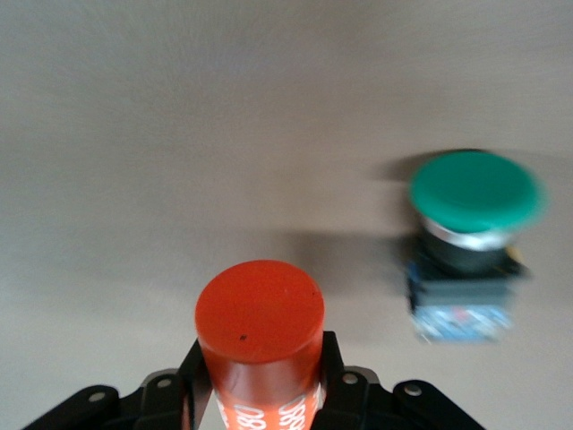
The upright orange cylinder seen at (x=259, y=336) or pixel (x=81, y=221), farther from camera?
pixel (x=81, y=221)
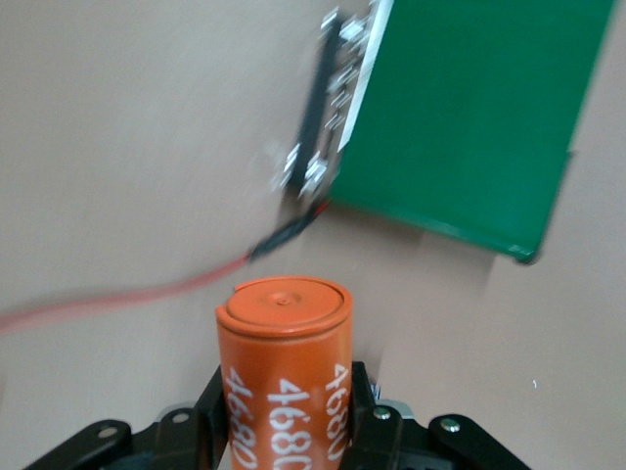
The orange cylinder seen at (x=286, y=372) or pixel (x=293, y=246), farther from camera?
pixel (x=293, y=246)
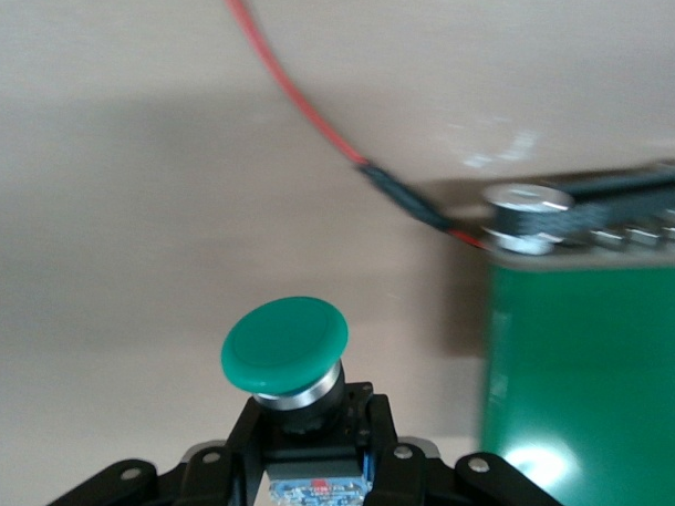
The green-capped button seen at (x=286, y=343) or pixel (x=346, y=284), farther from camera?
pixel (x=346, y=284)
